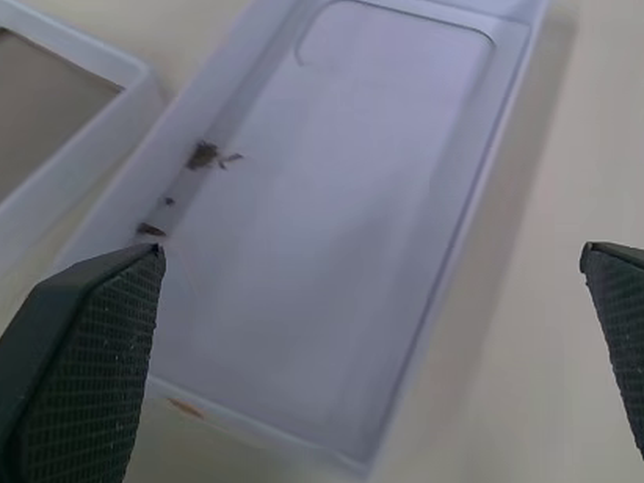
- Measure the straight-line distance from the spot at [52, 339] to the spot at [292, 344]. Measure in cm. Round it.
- About 12 cm, straight-line.
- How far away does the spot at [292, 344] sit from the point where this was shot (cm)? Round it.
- Its depth is about 18 cm.
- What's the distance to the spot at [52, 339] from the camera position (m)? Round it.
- Roughly 0.07 m from the viewpoint.
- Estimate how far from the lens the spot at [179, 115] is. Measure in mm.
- Close to 220 mm.
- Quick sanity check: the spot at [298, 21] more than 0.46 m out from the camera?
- nope
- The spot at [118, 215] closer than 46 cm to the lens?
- yep
